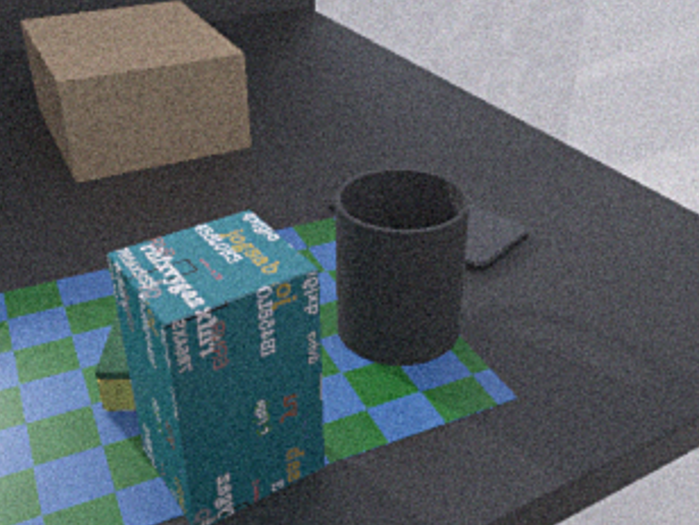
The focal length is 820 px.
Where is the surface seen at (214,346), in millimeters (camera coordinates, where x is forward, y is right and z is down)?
(351, -57, 35)

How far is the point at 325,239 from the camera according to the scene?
62.4 centimetres

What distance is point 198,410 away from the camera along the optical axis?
1.190ft

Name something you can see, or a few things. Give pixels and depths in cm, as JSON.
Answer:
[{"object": "box", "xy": [223, 362], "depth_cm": 35.8}, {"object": "mug", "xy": [400, 269], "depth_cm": 46.2}]

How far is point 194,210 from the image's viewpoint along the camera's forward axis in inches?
26.20

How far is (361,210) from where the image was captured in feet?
1.701

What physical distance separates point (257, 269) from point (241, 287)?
1.5cm

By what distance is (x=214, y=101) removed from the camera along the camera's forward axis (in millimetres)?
726

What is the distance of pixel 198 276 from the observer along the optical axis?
1.180 feet

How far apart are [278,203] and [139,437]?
0.271m

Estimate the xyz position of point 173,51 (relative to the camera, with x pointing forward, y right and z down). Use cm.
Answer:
(72.0, -15.4, -18.5)

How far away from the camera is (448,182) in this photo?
0.501 meters

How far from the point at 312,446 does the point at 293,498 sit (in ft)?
0.089

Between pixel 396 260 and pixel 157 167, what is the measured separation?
346 millimetres

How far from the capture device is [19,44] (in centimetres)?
99.9
